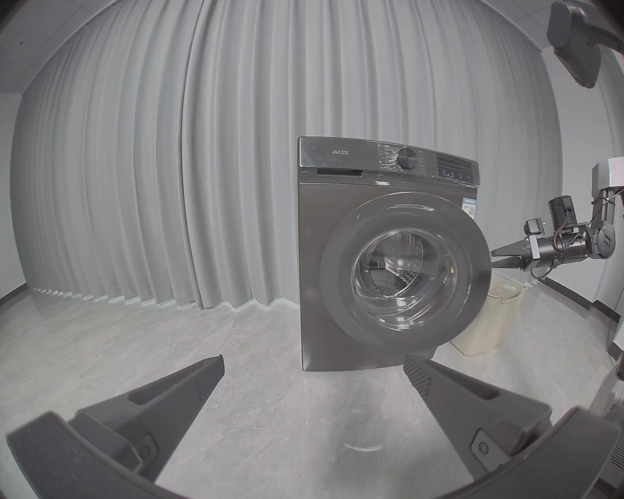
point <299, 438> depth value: 43.4 cm.
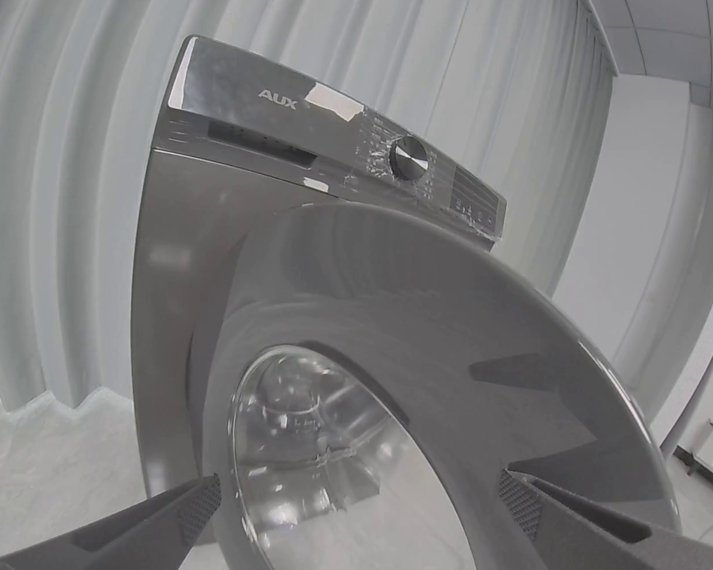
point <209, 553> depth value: 43.0 cm.
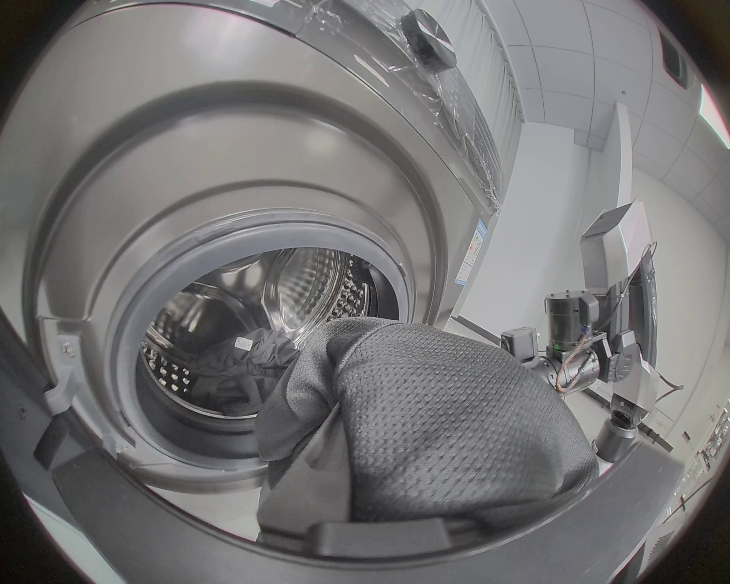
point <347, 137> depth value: 10.6 cm.
